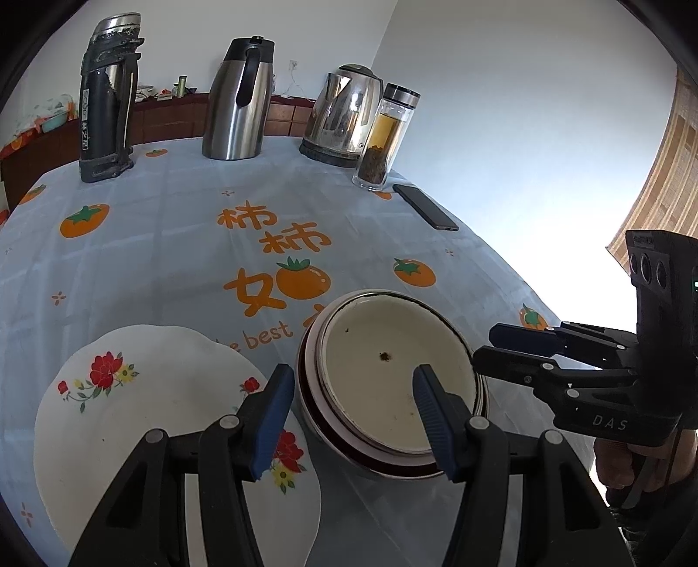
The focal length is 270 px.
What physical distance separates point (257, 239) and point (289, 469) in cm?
24.5

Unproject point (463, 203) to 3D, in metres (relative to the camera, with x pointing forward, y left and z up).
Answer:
(1.584, -0.738, 0.640)

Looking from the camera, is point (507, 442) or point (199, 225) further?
point (199, 225)

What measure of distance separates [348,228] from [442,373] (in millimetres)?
245

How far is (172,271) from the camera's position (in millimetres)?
218

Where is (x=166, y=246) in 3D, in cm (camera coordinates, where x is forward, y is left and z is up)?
(23.6, 20.1, 5.9)

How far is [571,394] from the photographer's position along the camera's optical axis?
0.286 feet

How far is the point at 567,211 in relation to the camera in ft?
3.362

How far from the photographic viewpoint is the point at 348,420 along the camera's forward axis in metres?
0.117

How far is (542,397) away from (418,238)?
332mm

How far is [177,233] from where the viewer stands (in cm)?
25.3

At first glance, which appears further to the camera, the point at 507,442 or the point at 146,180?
the point at 146,180

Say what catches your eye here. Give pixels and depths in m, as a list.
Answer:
- stacked bowls [393, 384]: 0.164 m
- floral plate [144, 406]: 0.120 m

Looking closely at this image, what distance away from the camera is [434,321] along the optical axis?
18.5 cm

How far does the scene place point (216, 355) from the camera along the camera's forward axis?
0.140m

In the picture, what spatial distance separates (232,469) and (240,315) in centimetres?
17.1

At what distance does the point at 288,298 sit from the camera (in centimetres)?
24.0

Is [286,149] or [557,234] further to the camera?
[557,234]
